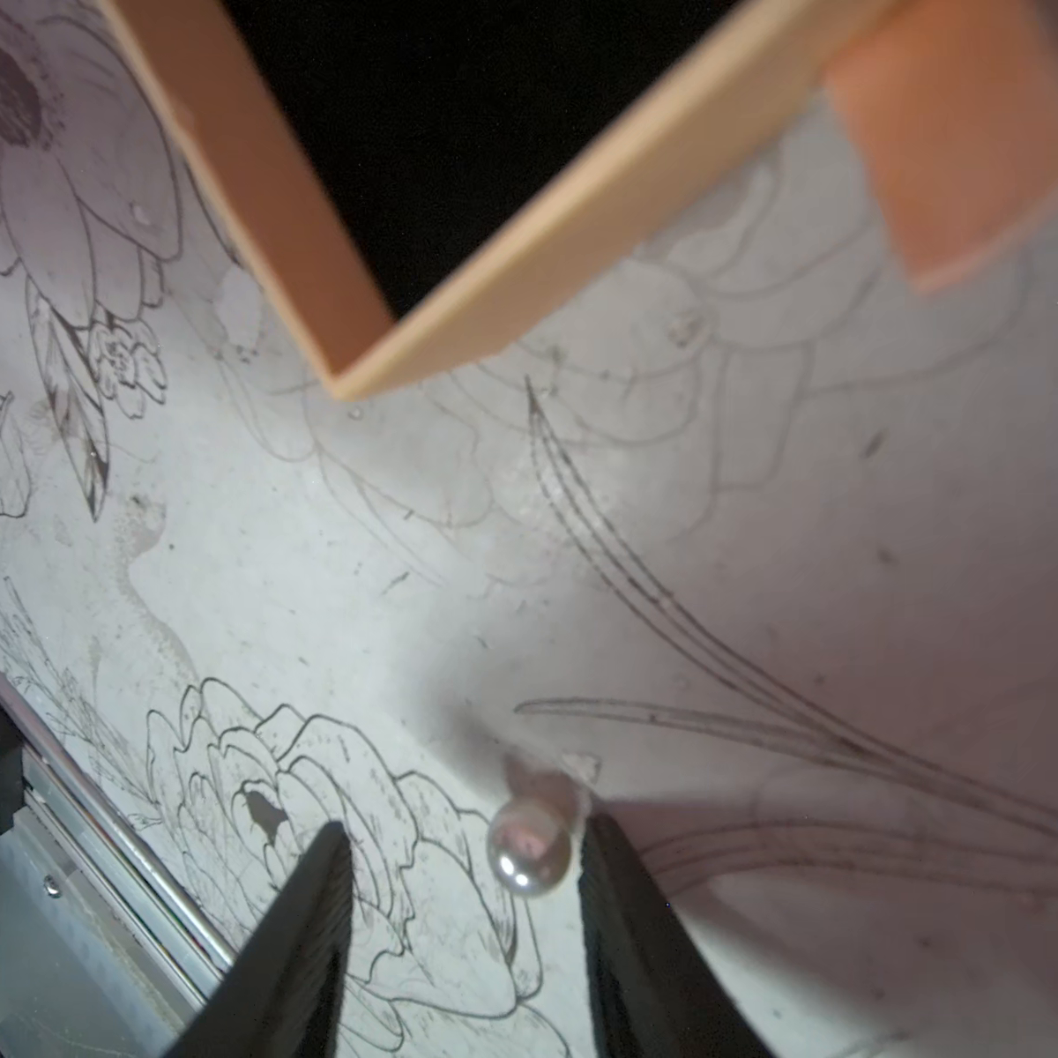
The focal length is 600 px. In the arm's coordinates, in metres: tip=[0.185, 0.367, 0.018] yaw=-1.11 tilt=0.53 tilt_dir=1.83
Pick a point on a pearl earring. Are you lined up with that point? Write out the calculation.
Pearl earring: pixel (532, 848)
Going straight down, the gripper lands at: (492, 823)
Offset right in the image: about 0.008 m
Offset up in the image: about 0.000 m
Image right, in the arm's axes = (cos(yaw), sin(yaw)) = (cos(-1.11), sin(-1.11)) = (0.445, -0.896)
Image up, in the arm's axes = (-sin(yaw), cos(yaw)) = (0.896, 0.445)
Move = offset right * image right + offset up * image up = 0.008 * (0.445, -0.896) + 0.000 * (0.896, 0.445) = (0.004, -0.007) m
Goal = tip + move = (0.185, 0.367) + (0.004, -0.007) = (0.189, 0.360) m
Distance to move = sqrt(0.004^2 + (-0.007)^2) = 0.008 m
Lined up (within 0.02 m)? 0.008 < 0.02, so yes
